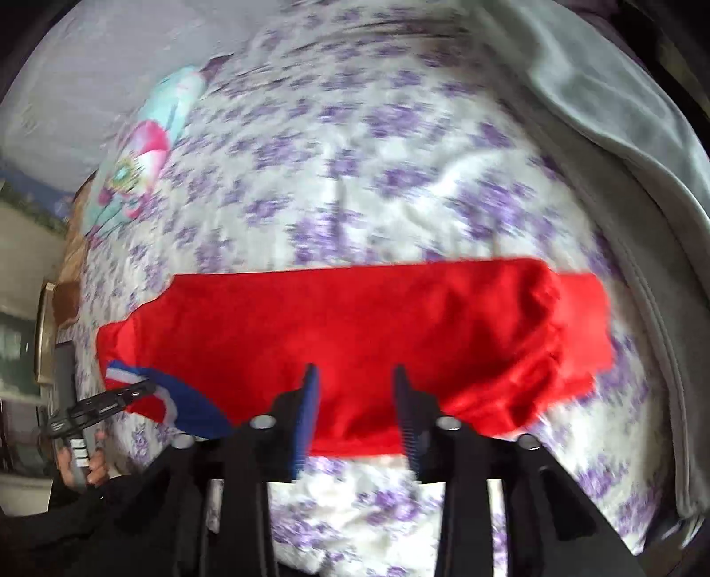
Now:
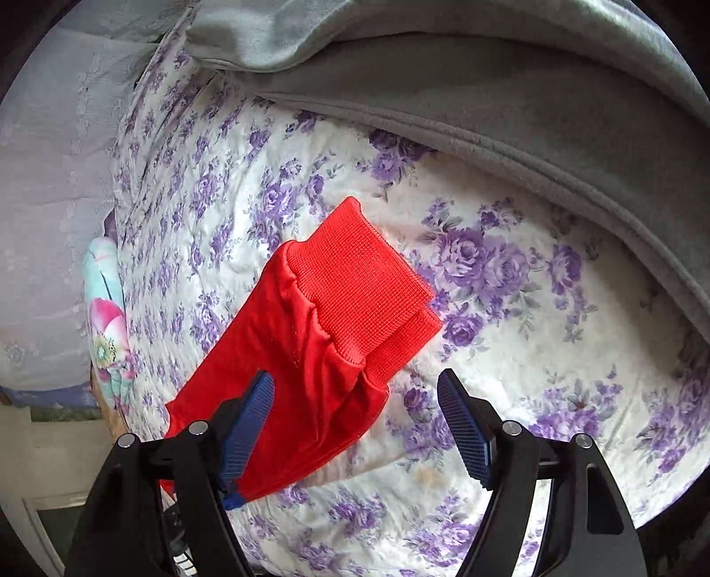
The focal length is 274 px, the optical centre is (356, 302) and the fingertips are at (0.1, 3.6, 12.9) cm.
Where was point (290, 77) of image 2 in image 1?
[565, 131]
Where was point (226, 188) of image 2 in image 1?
[432, 140]
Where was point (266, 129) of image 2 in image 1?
[507, 136]
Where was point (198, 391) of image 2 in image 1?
[258, 293]
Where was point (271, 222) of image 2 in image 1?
[485, 215]
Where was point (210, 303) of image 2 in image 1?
[344, 220]
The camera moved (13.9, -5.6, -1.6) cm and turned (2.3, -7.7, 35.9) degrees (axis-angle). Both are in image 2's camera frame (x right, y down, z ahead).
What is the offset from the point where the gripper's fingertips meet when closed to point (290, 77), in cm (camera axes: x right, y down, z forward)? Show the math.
In image 1: (565, 131)
Lens distortion: too large to triangulate
Depth ≈ 16.5 cm
Right of the camera ≈ -5.5 cm
Down from the camera ≈ -18.7 cm
Offset = (right, down, depth) - fingertips = (-5.5, -18.7, 16.5) - (0.1, 3.6, 12.9) = (-5.6, -22.3, 3.6) cm
Between the fingers? no
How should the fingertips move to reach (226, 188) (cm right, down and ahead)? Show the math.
In image 1: (432, 140)
Lens distortion: too large to triangulate
Depth ≈ 24.9 cm
Right of the camera ≈ -13.9 cm
Down from the camera ≈ -12.1 cm
Offset = (right, down, depth) - fingertips = (-13.9, -12.1, 24.9) - (0.1, 3.6, 12.9) = (-14.0, -15.7, 12.0) cm
Between the fingers? no
